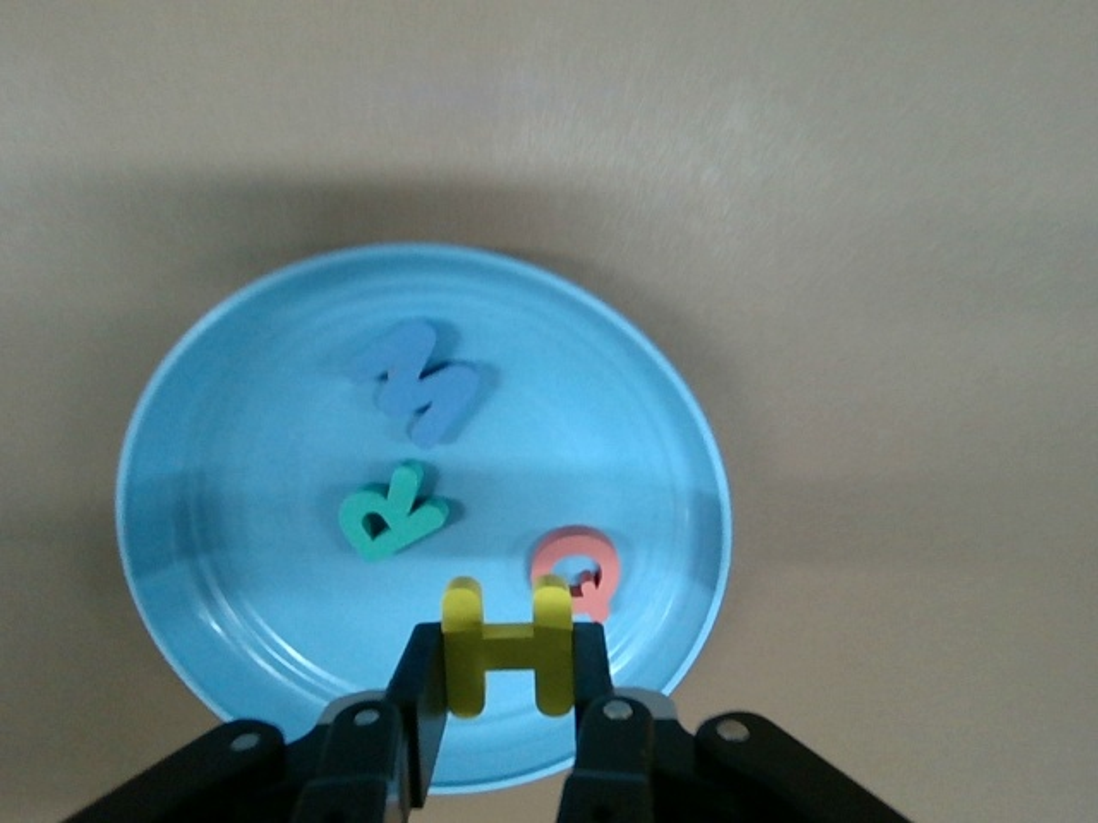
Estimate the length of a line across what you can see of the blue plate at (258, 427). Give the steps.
True size ≈ 18.8 cm
Edge pixels: (117, 519), (715, 445)
Apparent size = sqrt((715 - 117)^2 + (519 - 445)^2) = 603 px
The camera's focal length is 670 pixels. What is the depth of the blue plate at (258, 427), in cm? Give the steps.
Depth = focal length * true size / apparent size = 670 * 18.8 / 603 = 20.9 cm
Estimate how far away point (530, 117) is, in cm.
20.1
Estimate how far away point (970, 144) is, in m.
0.206
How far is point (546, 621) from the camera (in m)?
0.145
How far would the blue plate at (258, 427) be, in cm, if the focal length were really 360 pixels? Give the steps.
Depth = focal length * true size / apparent size = 360 * 18.8 / 603 = 11.2 cm
